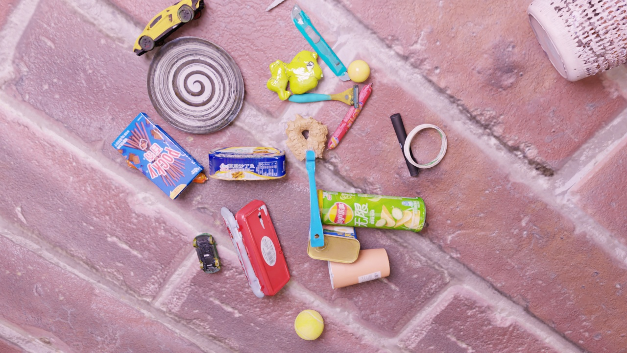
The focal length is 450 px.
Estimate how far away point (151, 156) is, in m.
0.849
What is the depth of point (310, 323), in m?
0.970
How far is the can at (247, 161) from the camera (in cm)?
86.1
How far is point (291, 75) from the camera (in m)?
0.805
